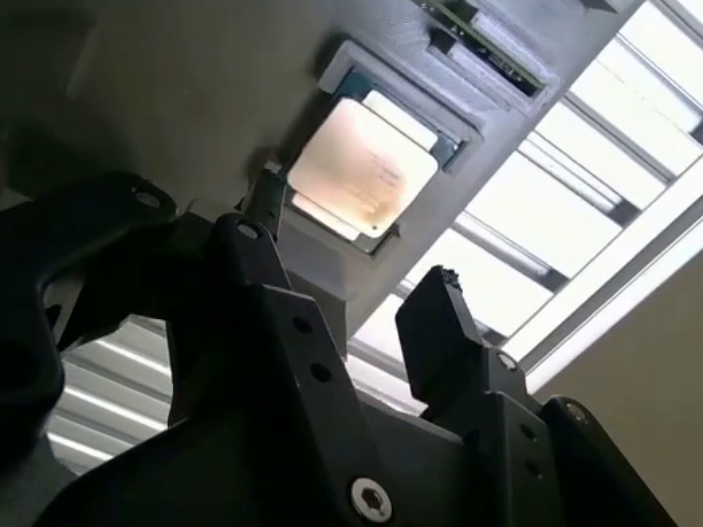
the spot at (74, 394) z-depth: 26.0 centimeters.
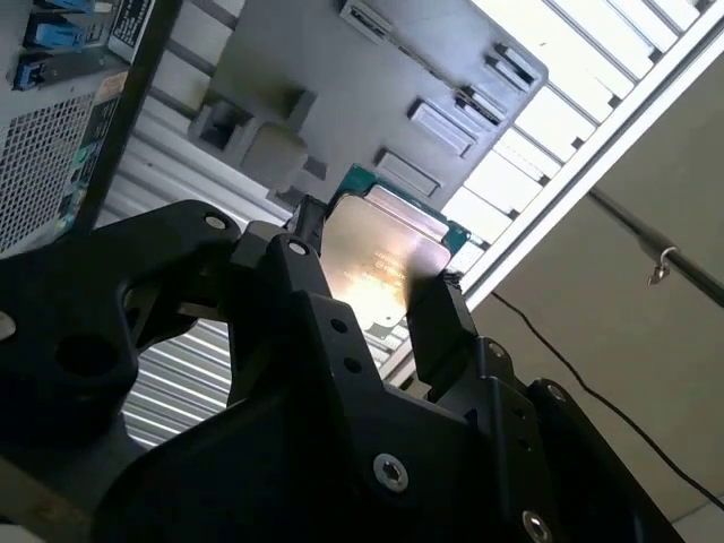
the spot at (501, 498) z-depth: 6.9 centimeters.
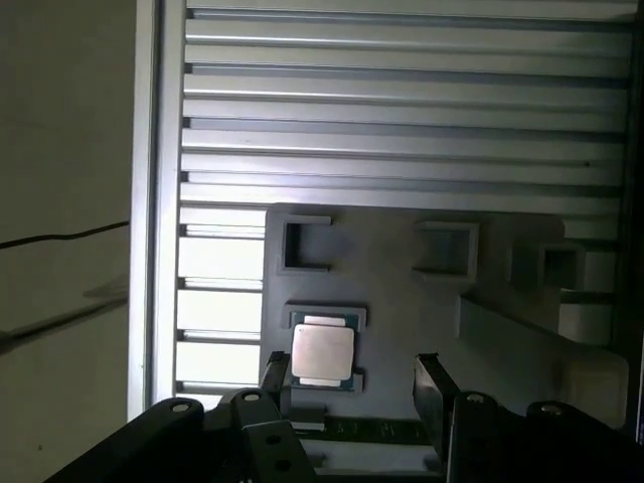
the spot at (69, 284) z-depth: 112.3 centimeters.
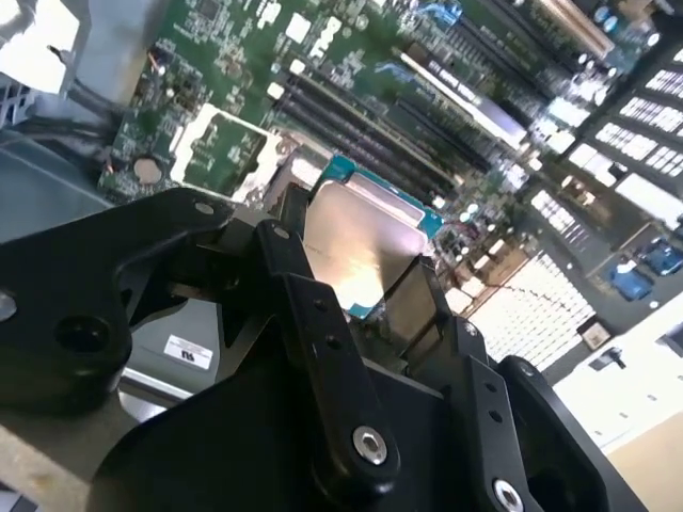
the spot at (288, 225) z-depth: 12.3 centimeters.
